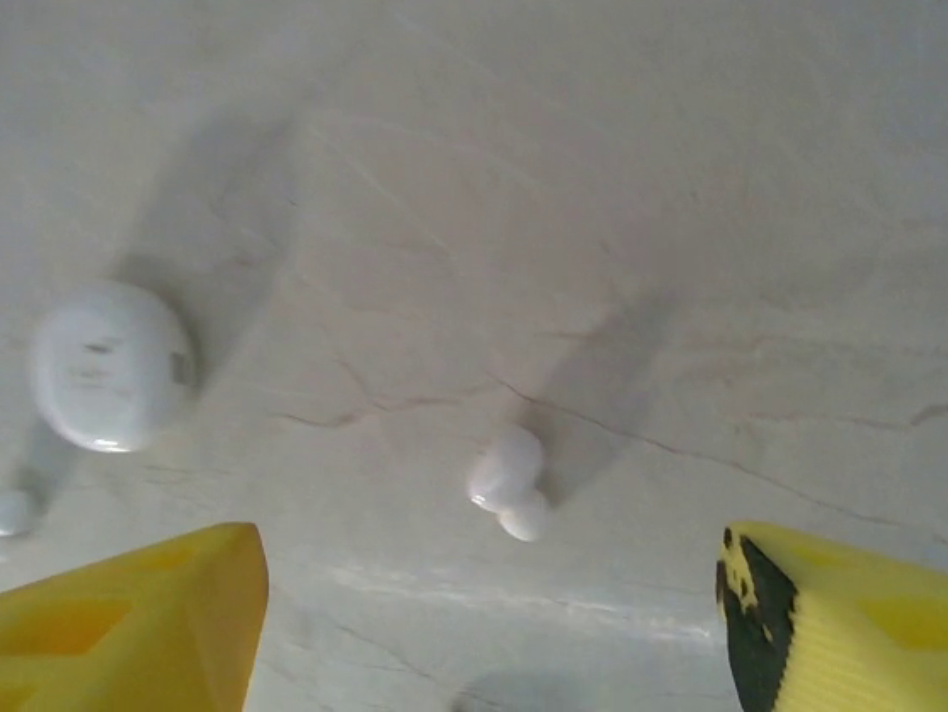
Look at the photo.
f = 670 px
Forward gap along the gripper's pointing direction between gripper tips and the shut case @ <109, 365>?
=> 8.9 centimetres or so.
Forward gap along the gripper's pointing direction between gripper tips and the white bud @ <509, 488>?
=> 6.1 centimetres or so.
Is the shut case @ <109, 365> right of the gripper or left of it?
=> I'd say left.
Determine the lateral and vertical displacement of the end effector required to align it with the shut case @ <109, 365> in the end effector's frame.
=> It's 10.4 centimetres left and 2.3 centimetres down.
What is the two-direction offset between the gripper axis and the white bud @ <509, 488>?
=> It's 0.6 centimetres right and 4.1 centimetres down in the gripper's frame.
